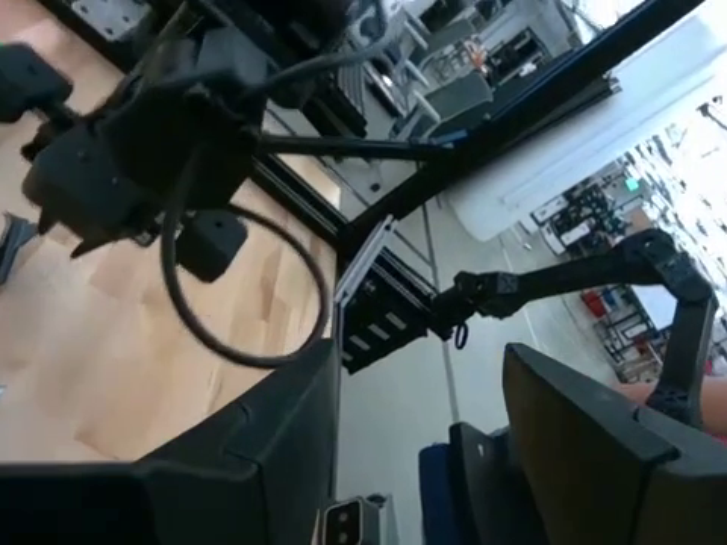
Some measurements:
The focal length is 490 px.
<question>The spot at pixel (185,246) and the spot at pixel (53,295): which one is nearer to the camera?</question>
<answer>the spot at pixel (185,246)</answer>
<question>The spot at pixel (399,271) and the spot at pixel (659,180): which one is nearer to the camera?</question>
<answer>the spot at pixel (399,271)</answer>
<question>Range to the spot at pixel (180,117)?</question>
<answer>21.6 centimetres</answer>
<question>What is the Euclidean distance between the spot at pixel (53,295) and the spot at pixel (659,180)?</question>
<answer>502.7 centimetres</answer>
